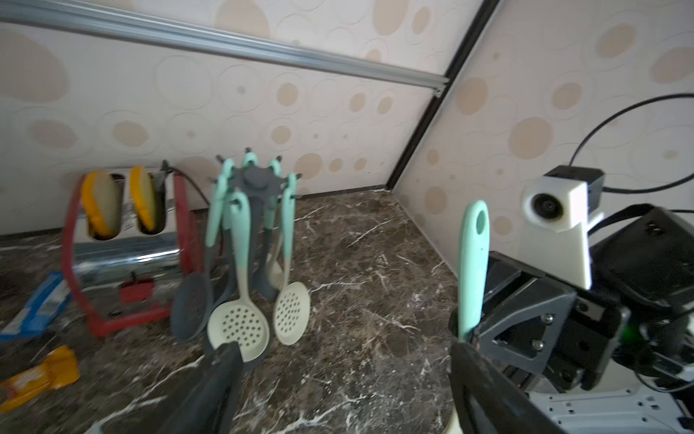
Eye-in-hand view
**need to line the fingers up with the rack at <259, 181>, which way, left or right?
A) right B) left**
B)

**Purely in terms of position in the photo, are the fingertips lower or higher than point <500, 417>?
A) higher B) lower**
A)

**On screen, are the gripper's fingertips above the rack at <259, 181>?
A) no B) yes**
A)

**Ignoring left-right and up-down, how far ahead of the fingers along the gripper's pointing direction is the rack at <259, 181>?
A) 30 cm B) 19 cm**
B)

